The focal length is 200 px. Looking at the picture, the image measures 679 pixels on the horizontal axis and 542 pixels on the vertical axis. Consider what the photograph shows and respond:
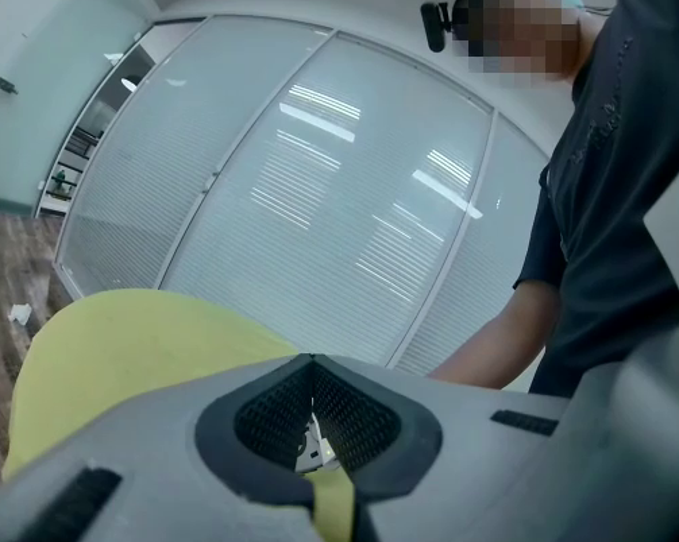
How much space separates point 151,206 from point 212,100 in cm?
66.6

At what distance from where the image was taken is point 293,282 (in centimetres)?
82.3

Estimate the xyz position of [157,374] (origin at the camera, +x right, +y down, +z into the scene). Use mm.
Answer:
(-335, 206, 276)

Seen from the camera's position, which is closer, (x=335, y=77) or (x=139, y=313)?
(x=139, y=313)

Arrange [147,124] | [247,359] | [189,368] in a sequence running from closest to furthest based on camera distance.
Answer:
[189,368] < [247,359] < [147,124]

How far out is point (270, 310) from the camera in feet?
2.68

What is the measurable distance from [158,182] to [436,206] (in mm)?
1362

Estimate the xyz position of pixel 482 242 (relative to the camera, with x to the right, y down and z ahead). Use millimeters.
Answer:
(686, -127, 886)

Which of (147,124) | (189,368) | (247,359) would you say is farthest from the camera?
(147,124)

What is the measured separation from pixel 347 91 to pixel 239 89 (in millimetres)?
578

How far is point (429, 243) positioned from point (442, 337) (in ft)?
1.39

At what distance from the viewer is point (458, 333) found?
0.88m

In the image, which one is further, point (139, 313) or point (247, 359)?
point (247, 359)

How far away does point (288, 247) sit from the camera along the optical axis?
2.681 ft

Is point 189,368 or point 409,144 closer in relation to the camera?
point 189,368

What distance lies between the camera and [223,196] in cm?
78.1

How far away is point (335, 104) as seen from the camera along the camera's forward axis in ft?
2.68

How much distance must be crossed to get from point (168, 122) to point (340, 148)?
99.7 cm

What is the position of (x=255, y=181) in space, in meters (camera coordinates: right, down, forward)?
(-0.362, -0.396, 0.795)

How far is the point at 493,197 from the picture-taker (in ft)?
2.92

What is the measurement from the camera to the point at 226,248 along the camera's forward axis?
2.601 ft

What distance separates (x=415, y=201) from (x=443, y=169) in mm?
240

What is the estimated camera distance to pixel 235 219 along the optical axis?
0.79 meters
